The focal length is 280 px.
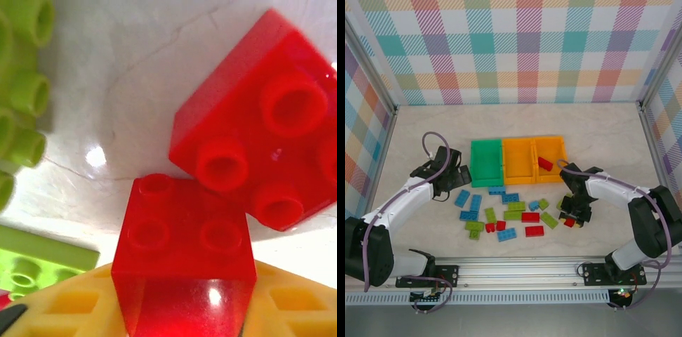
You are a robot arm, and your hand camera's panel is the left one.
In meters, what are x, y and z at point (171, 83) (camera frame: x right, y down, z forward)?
(0.001, -0.020, 0.065)

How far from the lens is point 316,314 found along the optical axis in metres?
0.056

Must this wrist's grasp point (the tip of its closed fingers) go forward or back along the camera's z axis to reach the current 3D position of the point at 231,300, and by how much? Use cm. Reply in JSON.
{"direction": "back", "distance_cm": 2.8}

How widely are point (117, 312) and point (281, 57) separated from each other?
0.065 m

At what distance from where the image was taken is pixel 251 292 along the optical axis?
0.208ft

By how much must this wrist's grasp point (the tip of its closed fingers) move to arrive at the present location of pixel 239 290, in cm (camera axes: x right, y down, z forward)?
(1.1, -0.8, -3.0)

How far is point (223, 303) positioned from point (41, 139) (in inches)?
2.32

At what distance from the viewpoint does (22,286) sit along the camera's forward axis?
0.369 ft

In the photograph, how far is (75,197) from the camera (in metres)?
0.092

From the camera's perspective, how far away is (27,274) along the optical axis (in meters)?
0.101

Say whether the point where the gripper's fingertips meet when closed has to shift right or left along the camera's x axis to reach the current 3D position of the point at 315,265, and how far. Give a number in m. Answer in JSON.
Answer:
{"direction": "right", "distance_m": 0.052}

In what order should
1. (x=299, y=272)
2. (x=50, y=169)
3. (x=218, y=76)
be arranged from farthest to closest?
1. (x=299, y=272)
2. (x=50, y=169)
3. (x=218, y=76)

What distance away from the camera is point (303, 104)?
47 millimetres

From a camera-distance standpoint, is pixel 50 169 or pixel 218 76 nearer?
pixel 218 76

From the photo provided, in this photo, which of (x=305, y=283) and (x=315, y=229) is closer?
(x=305, y=283)

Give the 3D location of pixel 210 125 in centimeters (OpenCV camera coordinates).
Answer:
(0.8, -0.8, 5.3)

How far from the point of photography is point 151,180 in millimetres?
80

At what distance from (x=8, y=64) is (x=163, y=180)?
0.045 m

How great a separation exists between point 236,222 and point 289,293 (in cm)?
2.2

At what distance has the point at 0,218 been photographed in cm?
10.3

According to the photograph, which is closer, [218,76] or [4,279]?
[218,76]

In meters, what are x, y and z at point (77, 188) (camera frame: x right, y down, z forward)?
(-0.029, 0.006, 0.089)

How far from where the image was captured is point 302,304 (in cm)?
6.8

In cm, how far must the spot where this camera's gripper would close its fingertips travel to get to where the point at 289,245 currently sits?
4.0

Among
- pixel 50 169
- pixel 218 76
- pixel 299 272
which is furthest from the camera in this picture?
pixel 299 272

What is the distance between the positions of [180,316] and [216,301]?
11 mm
